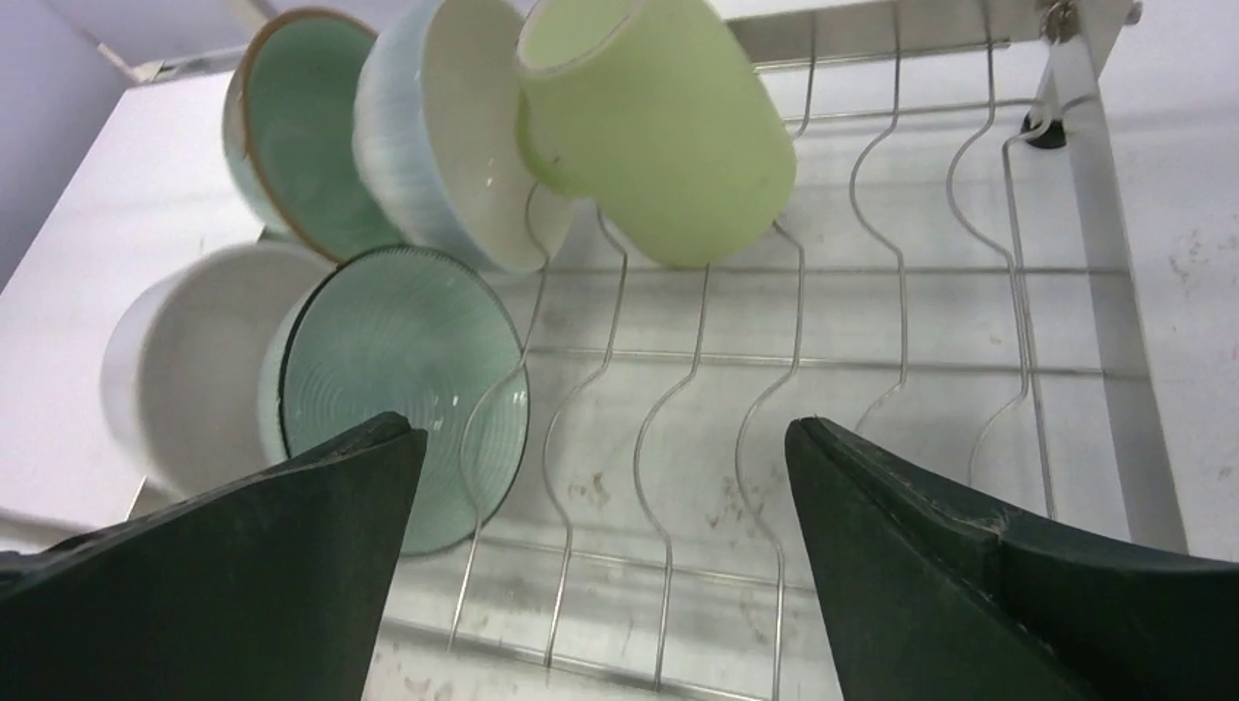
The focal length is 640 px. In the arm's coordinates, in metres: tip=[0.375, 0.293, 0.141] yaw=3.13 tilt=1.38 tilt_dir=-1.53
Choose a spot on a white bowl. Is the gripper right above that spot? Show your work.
White bowl: pixel (440, 167)
Where the gripper would land: (698, 543)
Gap right in the picture ≈ -0.065 m
Gap up in the picture ≈ 0.112 m
Picture right, in the arm's axes = (cos(yaw), sin(yaw)) = (cos(3.13), sin(3.13)) = (-1.000, 0.012)
Picture up, in the arm's axes = (-sin(yaw), cos(yaw)) = (-0.012, -1.000)
Move = gap right × picture right + gap up × picture up = -0.065 × (-1.000, 0.012) + 0.112 × (-0.012, -1.000) = (0.064, -0.113) m
Goal = tip + move = (0.375, 0.293) + (0.064, -0.113) = (0.439, 0.180) m
Length of the move = √(0.064² + (-0.113)²) = 0.130 m
Lined up (within 0.02 m)? 0.130 ≥ 0.02, so no
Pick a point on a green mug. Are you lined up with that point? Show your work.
Green mug: pixel (652, 135)
Where the gripper would land: (698, 543)
Gap right in the picture ≈ 0.011 m (measured in the arm's xy plane; from this camera angle, the point appears left of the landing spot)
Gap up in the picture ≈ 0.115 m
Picture right, in the arm's axes = (cos(yaw), sin(yaw)) = (cos(3.13), sin(3.13)) = (-1.000, 0.012)
Picture up, in the arm's axes = (-sin(yaw), cos(yaw)) = (-0.012, -1.000)
Move = gap right × picture right + gap up × picture up = 0.011 × (-1.000, 0.012) + 0.115 × (-0.012, -1.000) = (-0.012, -0.115) m
Goal = tip + move = (0.375, 0.293) + (-0.012, -0.115) = (0.363, 0.178) m
Length of the move = √((-0.012)² + (-0.115)²) = 0.116 m
Lined up (within 0.02 m)? 0.116 ≥ 0.02, so no
